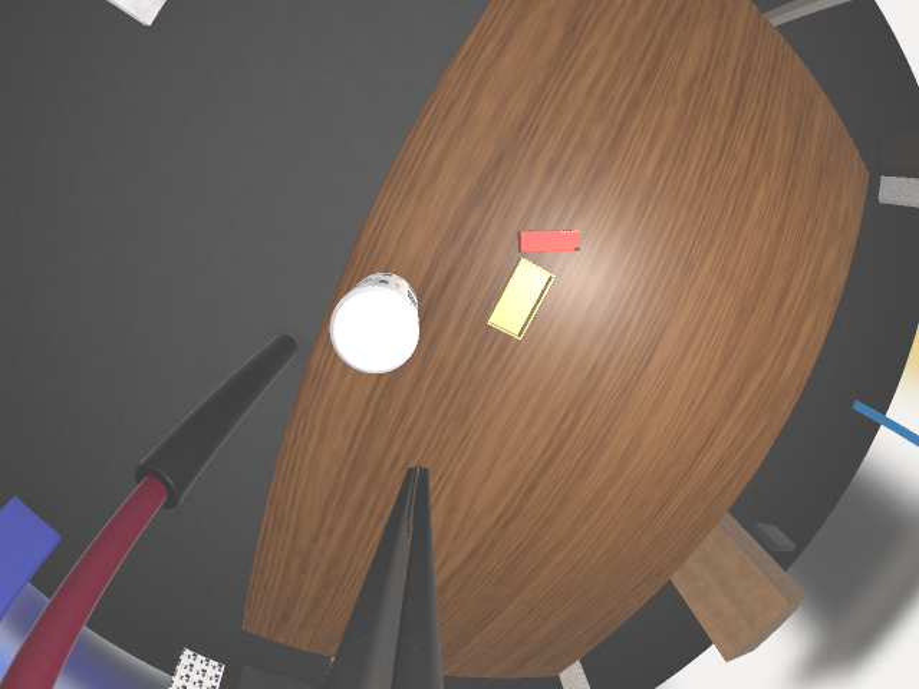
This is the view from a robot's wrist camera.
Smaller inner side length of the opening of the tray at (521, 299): 40 mm
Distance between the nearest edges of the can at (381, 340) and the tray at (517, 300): 77 mm
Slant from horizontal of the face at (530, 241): 0°
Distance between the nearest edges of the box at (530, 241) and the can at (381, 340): 122 mm
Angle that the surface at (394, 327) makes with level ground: 0°
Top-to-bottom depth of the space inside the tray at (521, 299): 12 mm
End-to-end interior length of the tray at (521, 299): 78 mm
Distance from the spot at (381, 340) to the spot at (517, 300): 179 mm
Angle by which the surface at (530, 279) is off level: 0°
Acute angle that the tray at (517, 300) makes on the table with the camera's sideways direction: 63°
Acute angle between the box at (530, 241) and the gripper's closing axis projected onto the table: 5°
